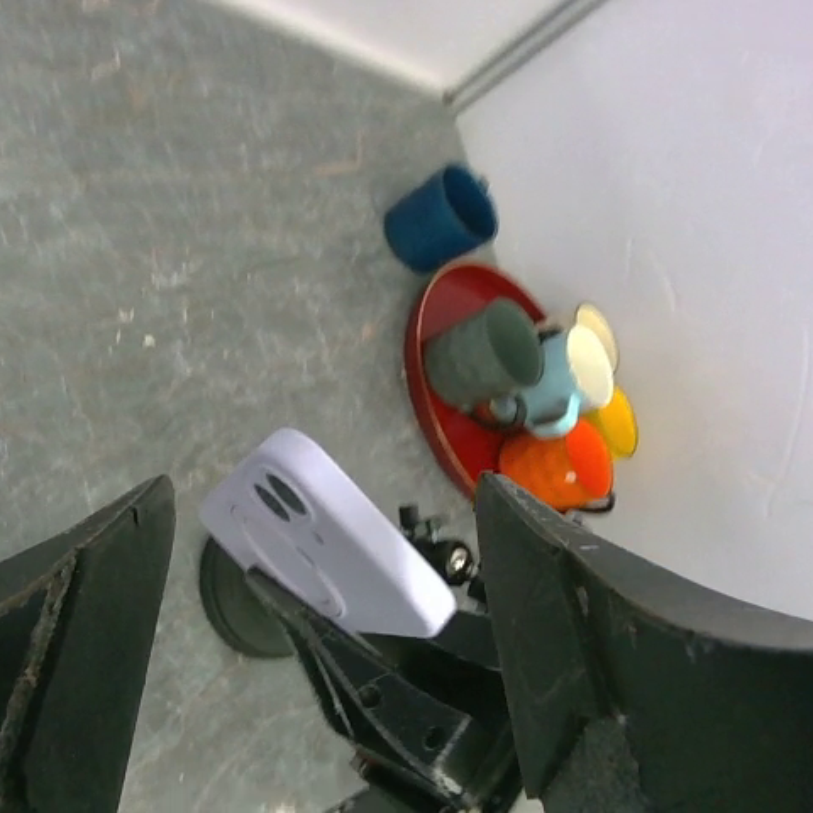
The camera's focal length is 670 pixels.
The axial distance from the jaws to the phone at column 285, row 515 is 27 mm.
The left/right gap between the gripper fingers and the phone at column 285, row 515 measures 13 mm left.
